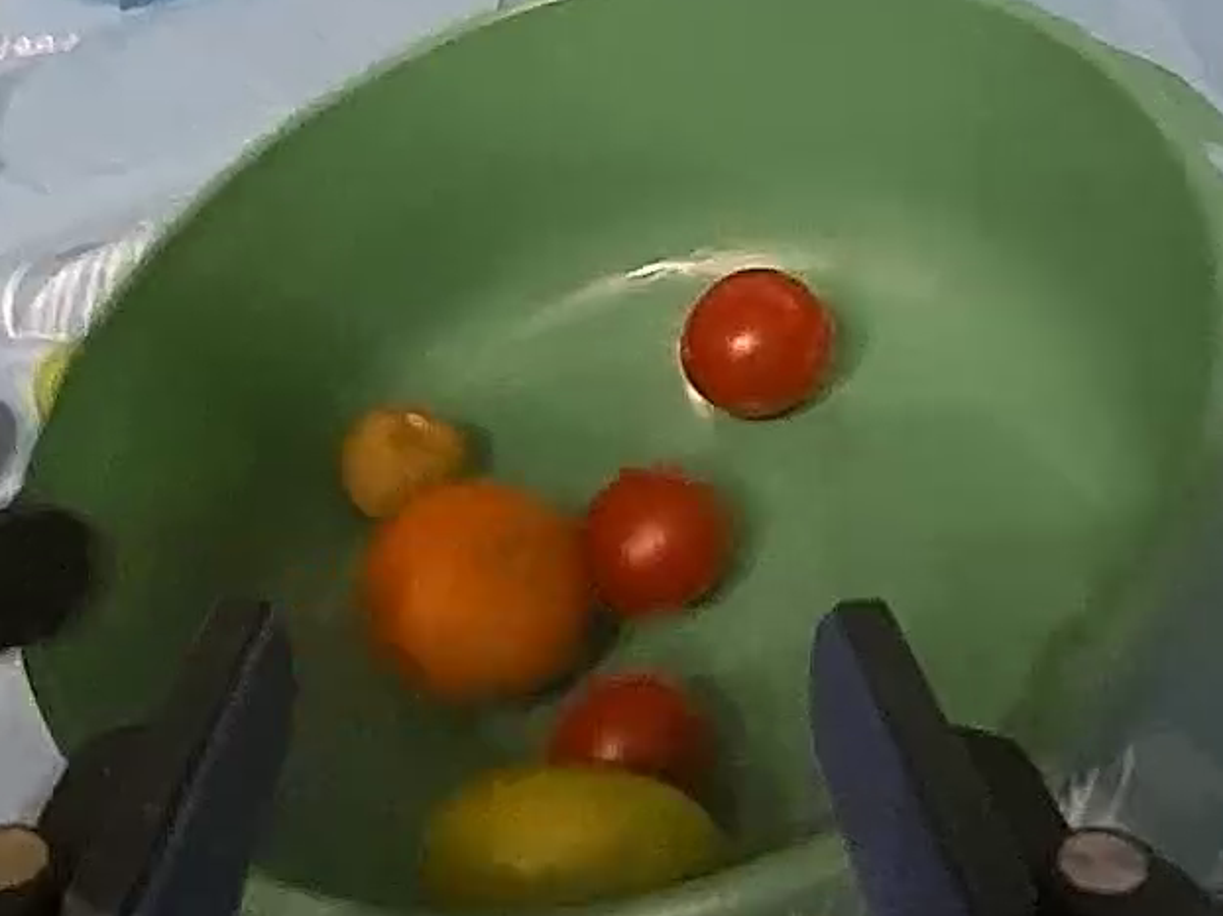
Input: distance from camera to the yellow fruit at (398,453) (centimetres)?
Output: The estimated depth of the yellow fruit at (398,453) from the camera is 25.7cm.
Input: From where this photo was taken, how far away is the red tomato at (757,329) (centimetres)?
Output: The estimated depth of the red tomato at (757,329) from the camera is 24.6cm.
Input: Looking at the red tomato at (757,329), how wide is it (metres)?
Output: A grasp on the red tomato at (757,329) requires a jaw opening of about 0.031m.
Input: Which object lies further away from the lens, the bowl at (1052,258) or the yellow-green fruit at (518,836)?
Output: Of the bowl at (1052,258) and the yellow-green fruit at (518,836), the one sitting further away is the bowl.
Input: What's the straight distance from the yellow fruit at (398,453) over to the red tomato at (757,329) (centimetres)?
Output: The distance from the yellow fruit at (398,453) to the red tomato at (757,329) is 8.1cm.
